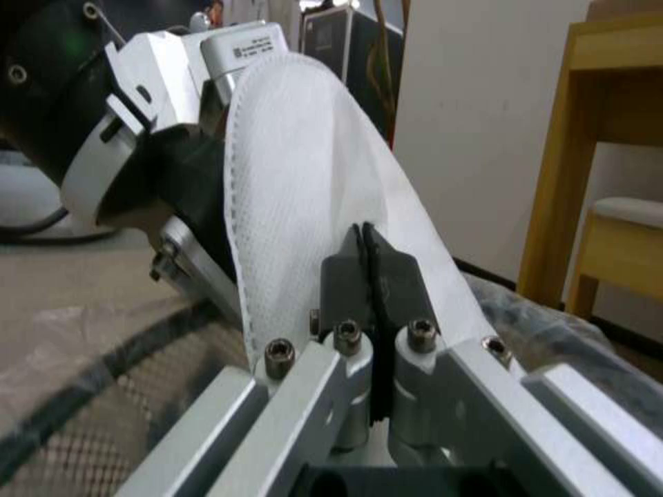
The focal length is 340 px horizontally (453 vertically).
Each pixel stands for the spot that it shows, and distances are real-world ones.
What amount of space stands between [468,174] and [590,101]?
0.677 m

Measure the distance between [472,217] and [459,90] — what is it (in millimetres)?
517

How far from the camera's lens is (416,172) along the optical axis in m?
2.051

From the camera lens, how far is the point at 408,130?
2090 millimetres

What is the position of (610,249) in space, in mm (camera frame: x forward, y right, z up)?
(830, 690, -1)

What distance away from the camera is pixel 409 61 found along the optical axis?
6.738ft

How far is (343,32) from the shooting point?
3.055m

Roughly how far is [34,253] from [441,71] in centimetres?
200.1

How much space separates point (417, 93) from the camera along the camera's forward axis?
202.2 cm

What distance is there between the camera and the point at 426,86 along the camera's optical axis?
77.63 inches

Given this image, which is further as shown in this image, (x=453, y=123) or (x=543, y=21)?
(x=453, y=123)

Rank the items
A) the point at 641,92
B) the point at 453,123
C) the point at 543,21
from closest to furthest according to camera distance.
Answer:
the point at 641,92, the point at 543,21, the point at 453,123

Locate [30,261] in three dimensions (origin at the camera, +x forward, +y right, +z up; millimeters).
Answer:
(1207, -1080, -34)

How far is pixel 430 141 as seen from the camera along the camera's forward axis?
77.14 inches

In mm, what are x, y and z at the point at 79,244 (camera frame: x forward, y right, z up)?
(1434, -1075, 17)

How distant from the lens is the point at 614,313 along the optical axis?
1313mm

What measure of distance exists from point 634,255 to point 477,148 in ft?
3.368

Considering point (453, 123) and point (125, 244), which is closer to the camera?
point (125, 244)

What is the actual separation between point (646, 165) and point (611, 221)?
0.616m

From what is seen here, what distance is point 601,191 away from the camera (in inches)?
51.56

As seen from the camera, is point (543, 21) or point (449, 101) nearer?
point (543, 21)

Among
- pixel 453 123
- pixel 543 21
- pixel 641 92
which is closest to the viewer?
pixel 641 92

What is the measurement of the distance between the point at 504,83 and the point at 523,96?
11.2 centimetres
